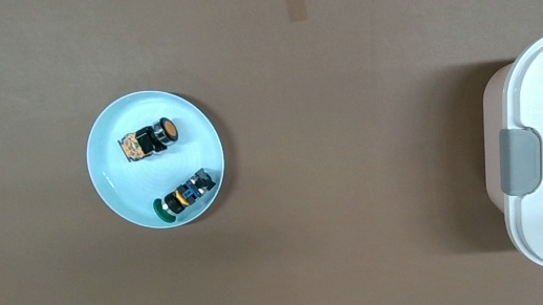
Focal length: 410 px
In image terms, the vertical direction the green cap at (186,197) must move to reach the orange switch is up.
The position of the orange switch at (152,138), relative to the small light-blue plate at (116,174) in the camera's left/right, up/down and forward/back directions, is 6.5 centimeters right, 4.7 centimeters up and 3.8 centimeters back.
With the camera unmoved, the horizontal direction the green cap at (186,197) must move in to be centred is right.
